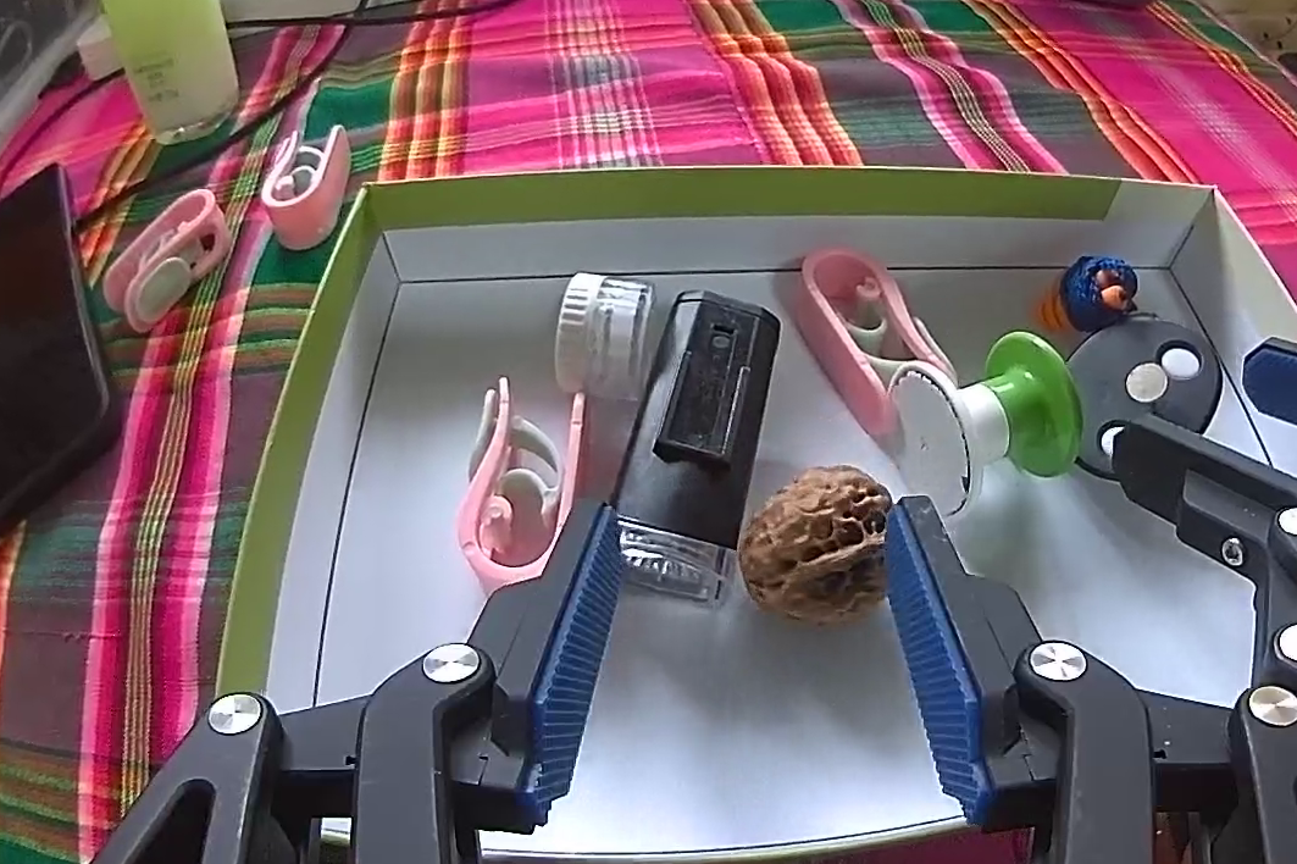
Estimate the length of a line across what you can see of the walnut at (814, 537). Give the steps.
Real size ≈ 2.9 cm
Endpoints: (806, 622), (821, 467)
Size in pixels = √((821 − 806)² + (622 − 467)²) = 156 px
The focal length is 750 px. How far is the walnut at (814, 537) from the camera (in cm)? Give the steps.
Depth = focal length × real size ÷ size in pixels = 750 × 2.9 ÷ 156 = 13.9 cm
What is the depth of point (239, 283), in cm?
18.8
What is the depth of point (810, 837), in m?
0.11
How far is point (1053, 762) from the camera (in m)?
0.07
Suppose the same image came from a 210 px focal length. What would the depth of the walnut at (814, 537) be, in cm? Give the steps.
Depth = focal length × real size ÷ size in pixels = 210 × 2.9 ÷ 156 = 3.9 cm
